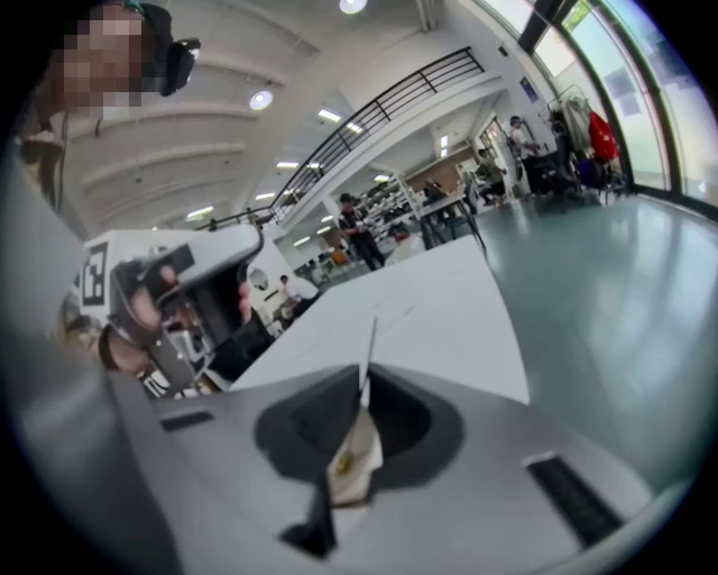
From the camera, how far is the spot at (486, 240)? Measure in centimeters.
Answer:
~211 centimeters
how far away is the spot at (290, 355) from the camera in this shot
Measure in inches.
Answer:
~17 inches
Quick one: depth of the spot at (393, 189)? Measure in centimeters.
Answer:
~382 centimeters
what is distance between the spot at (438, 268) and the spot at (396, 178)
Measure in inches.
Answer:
~159 inches
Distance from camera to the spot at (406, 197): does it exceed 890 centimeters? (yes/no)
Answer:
no
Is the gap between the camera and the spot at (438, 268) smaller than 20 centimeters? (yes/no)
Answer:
no
